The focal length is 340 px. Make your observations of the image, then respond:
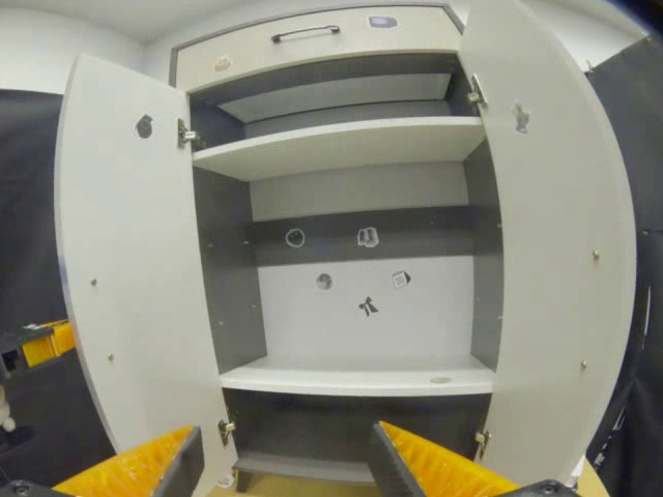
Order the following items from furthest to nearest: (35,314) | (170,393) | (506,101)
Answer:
(35,314), (170,393), (506,101)

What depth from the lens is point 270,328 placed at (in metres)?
0.827

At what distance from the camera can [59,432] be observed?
0.695 metres

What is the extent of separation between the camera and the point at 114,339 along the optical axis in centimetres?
32.2

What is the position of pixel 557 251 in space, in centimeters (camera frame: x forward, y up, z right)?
(26.5, 0.9, 21.7)

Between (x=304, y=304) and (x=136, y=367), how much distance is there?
503 mm

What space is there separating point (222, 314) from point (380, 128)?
47.4 centimetres

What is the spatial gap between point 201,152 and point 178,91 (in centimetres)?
14.9

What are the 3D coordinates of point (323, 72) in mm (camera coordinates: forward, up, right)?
(526, 364, -1)

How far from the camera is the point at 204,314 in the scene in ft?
1.725

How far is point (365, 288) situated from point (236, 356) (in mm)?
351

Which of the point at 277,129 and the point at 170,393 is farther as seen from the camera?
the point at 277,129

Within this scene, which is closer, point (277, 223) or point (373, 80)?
point (373, 80)

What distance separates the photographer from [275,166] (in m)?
0.625

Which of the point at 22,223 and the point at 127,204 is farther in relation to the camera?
the point at 22,223

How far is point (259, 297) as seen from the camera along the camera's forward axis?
0.801m

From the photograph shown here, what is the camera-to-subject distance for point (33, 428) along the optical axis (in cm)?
62.6

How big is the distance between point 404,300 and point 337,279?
6.84 inches

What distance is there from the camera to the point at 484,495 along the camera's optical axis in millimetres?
68

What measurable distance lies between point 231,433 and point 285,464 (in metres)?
0.146

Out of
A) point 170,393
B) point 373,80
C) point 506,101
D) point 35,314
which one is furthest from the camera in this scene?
point 35,314

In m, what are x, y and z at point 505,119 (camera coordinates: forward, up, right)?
(0.341, 0.188, 0.215)

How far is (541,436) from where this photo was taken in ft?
0.788
